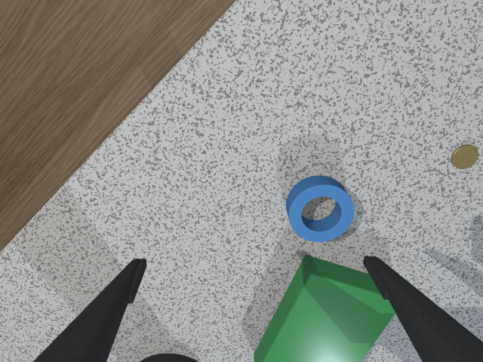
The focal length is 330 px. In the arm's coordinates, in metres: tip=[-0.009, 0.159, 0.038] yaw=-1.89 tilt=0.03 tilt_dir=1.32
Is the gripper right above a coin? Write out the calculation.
Coin: at (464, 156)
Spot straight below the gripper: (250, 164)
Gap right in the picture: about 0.170 m
Gap up in the picture: about 0.009 m
Picture right, in the arm's axes = (cos(yaw), sin(yaw)) = (cos(-1.89), sin(-1.89)) = (-0.314, -0.949)
Picture up, in the arm's axes = (-sin(yaw), cos(yaw)) = (0.949, -0.314)
Move = gap right * picture right + gap up * picture up = 0.170 * (-0.314, -0.949) + 0.009 * (0.949, -0.314) = (-0.045, -0.164) m
Target = tip + move = (-0.009, 0.159) + (-0.045, -0.164) = (-0.054, -0.005) m
Length of the move = sqrt((-0.045)^2 + (-0.164)^2) = 0.170 m
Lined up (within 0.02 m)? 0.170 >= 0.02, so no
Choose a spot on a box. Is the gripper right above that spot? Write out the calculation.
Box: at (325, 316)
Spot straight below the gripper: (250, 164)
Gap right in the picture: about 0.070 m
Gap up in the picture: about -0.134 m
Picture right, in the arm's axes = (cos(yaw), sin(yaw)) = (cos(-1.89), sin(-1.89)) = (-0.314, -0.949)
Picture up, in the arm's axes = (-sin(yaw), cos(yaw)) = (0.949, -0.314)
Move = gap right * picture right + gap up * picture up = 0.070 * (-0.314, -0.949) + (-0.134) * (0.949, -0.314) = (-0.149, -0.024) m
Target = tip + move = (-0.009, 0.159) + (-0.149, -0.024) = (-0.158, 0.135) m
Length of the move = sqrt((-0.149)^2 + (-0.024)^2) = 0.151 m
Lined up (within 0.02 m)? 0.151 >= 0.02, so no
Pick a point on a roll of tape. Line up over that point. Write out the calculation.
Roll of tape: at (324, 225)
Spot straight below the gripper: (250, 164)
Gap right in the picture: about 0.063 m
Gap up in the picture: about -0.050 m
Picture right, in the arm's axes = (cos(yaw), sin(yaw)) = (cos(-1.89), sin(-1.89)) = (-0.314, -0.949)
Picture up, in the arm's axes = (-sin(yaw), cos(yaw)) = (0.949, -0.314)
Move = gap right * picture right + gap up * picture up = 0.063 * (-0.314, -0.949) + (-0.050) * (0.949, -0.314) = (-0.067, -0.044) m
Target = tip + move = (-0.009, 0.159) + (-0.067, -0.044) = (-0.076, 0.115) m
Length of the move = sqrt((-0.067)^2 + (-0.044)^2) = 0.080 m
Already lined up (within 0.02 m)? 0.080 >= 0.02, so no
